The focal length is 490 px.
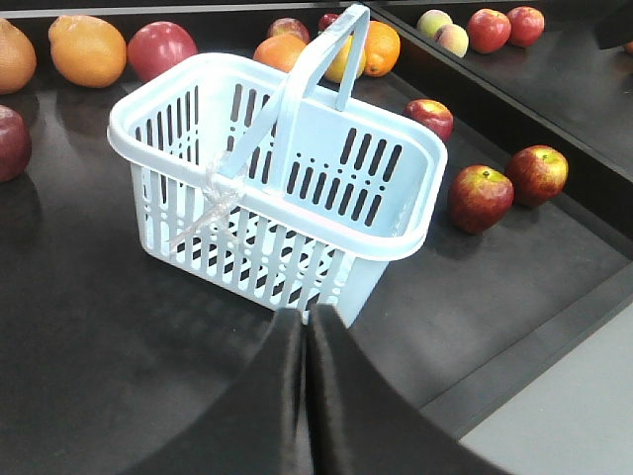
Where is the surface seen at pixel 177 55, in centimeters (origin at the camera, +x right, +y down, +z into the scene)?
(-16.6, -22.4, 66.9)

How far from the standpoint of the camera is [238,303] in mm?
466

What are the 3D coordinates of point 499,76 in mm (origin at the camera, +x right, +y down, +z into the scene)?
(427, -303, 1033)

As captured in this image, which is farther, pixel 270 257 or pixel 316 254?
pixel 270 257

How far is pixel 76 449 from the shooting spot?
34.6cm

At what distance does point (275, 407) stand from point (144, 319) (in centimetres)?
38.9

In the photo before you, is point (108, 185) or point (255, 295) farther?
point (108, 185)

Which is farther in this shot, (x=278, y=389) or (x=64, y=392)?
(x=64, y=392)

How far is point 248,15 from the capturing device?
856 millimetres

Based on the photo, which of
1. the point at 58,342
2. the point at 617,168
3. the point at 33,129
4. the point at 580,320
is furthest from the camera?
the point at 617,168

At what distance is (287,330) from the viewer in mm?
100

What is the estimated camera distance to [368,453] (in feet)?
0.198

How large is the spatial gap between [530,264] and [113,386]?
48.1 centimetres

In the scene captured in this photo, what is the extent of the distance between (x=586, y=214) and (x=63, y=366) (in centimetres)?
68.6

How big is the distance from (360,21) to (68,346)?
359mm

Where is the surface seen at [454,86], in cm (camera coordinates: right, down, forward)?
(26.9, -23.0, 84.3)

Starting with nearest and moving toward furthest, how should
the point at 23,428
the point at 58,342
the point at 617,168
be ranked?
1. the point at 23,428
2. the point at 58,342
3. the point at 617,168

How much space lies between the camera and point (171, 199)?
1.337 ft

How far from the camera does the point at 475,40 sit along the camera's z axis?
108.7cm

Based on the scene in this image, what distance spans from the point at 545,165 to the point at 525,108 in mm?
173

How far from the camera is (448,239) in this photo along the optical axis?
60.0 cm

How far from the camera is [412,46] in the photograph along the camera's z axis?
0.891 meters

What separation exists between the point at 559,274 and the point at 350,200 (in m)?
0.277
